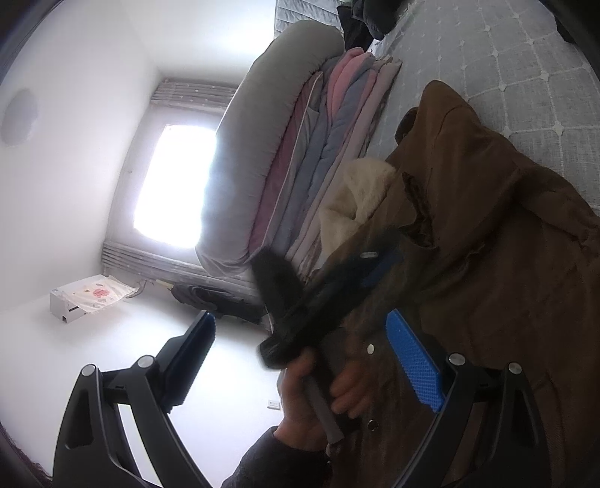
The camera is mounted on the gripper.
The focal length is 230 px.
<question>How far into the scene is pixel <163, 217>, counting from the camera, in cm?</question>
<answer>Roughly 241.9 centimetres.</answer>
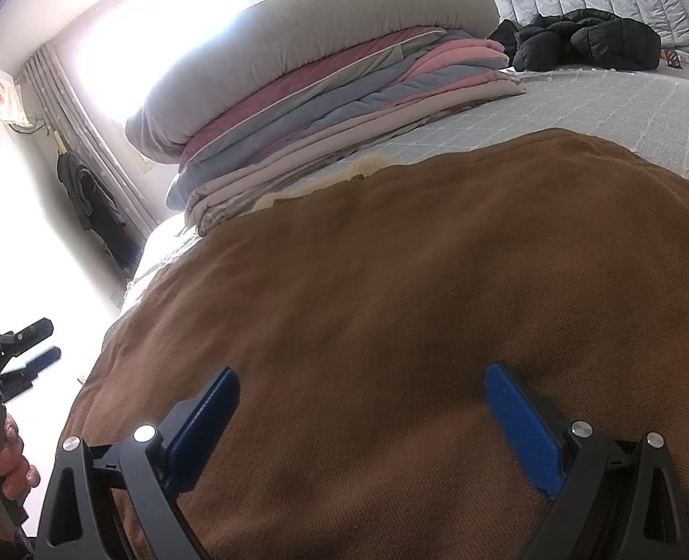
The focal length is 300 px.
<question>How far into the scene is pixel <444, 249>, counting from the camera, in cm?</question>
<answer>Roughly 15.2 centimetres.</answer>
